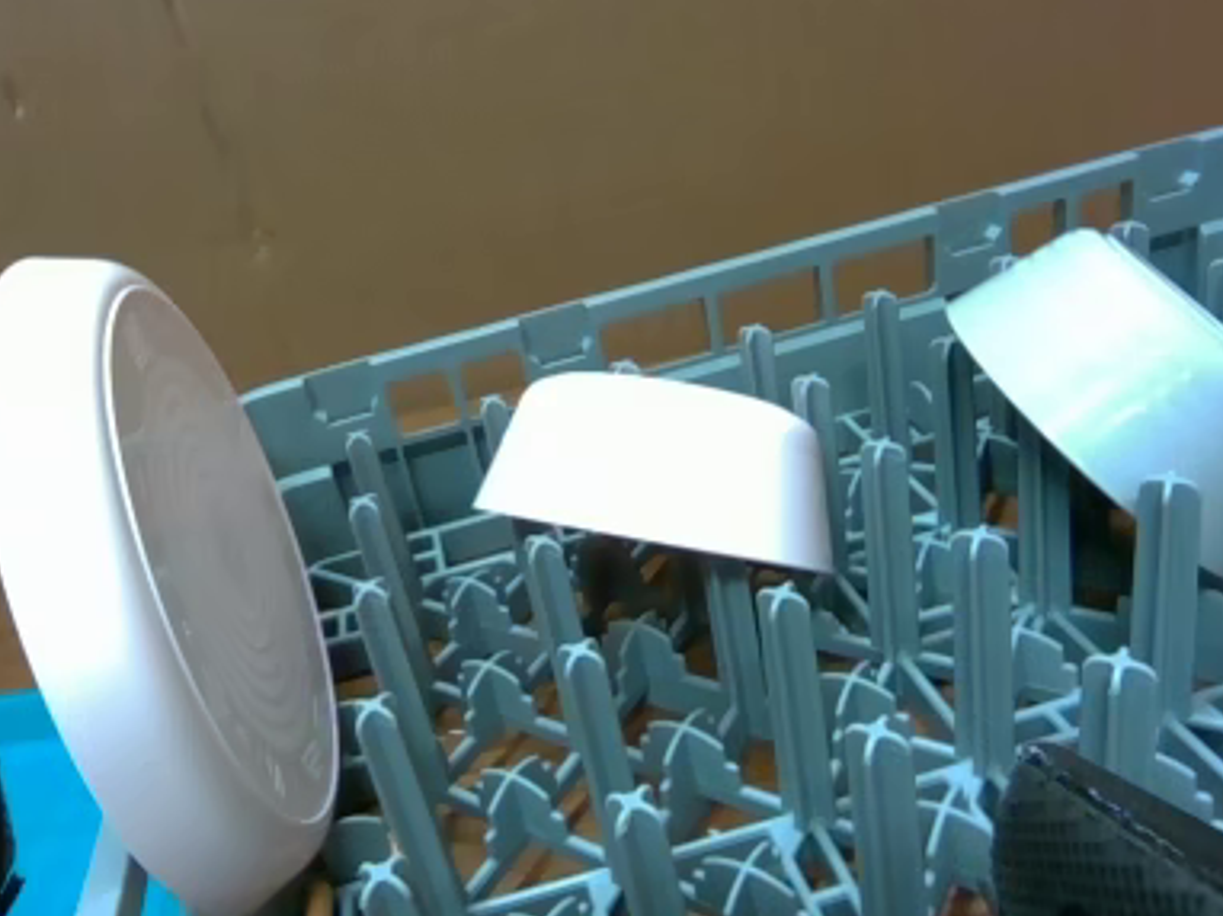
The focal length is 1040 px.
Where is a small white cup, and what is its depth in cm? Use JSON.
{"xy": [1134, 382], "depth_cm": 27.7}
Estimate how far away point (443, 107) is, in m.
0.56
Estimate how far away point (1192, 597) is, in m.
0.27
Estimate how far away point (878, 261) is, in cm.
45.9
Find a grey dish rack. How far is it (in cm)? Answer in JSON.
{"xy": [715, 808], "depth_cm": 30.9}
